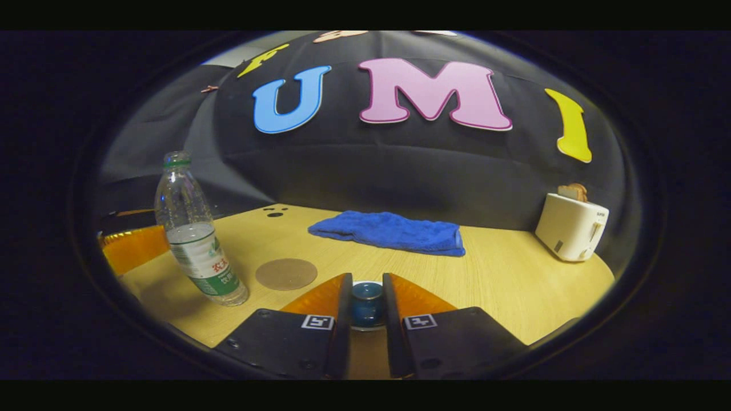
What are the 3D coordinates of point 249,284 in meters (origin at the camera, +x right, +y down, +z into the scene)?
(-0.165, 0.105, 0.183)

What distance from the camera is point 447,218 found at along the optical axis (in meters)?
0.438

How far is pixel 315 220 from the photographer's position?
0.462 metres

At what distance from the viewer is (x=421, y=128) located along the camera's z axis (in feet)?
1.101

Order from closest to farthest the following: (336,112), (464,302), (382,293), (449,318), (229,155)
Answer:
(449,318) < (382,293) < (464,302) < (336,112) < (229,155)

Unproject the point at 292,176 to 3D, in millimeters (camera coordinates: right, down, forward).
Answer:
(-252, -167, 535)

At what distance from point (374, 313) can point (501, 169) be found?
447 mm

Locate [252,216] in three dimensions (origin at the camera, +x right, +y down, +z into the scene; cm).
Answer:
(-38.8, -1.2, 49.2)

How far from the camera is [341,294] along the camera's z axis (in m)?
0.105

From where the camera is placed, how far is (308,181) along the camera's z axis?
52.5 cm

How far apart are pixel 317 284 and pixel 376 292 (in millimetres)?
119

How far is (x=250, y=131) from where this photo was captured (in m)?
0.446

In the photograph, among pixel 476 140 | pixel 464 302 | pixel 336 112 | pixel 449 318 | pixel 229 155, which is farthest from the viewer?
pixel 229 155

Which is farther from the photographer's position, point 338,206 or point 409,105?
point 338,206

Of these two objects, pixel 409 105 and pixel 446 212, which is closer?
pixel 409 105

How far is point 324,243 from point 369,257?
100 millimetres

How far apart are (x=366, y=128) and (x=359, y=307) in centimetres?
42.7

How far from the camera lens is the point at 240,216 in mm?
492

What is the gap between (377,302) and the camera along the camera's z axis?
11.2 cm

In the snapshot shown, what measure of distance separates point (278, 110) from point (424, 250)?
63.9cm

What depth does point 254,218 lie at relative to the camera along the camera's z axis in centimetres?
46.5

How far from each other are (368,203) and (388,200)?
0.062m

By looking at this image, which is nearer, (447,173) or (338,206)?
(447,173)
